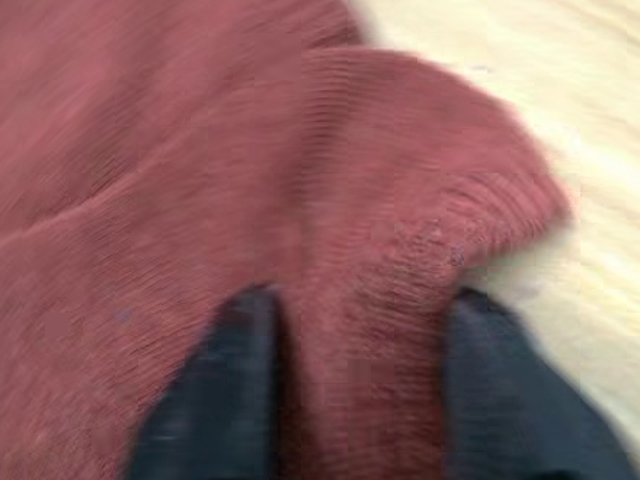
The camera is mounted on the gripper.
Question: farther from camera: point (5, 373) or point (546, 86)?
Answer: point (546, 86)

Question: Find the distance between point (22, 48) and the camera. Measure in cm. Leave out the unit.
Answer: 12.1

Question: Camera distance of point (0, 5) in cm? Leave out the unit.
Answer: 12.6

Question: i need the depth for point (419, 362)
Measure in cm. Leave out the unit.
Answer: 8.5

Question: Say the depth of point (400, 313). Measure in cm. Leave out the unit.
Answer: 8.6

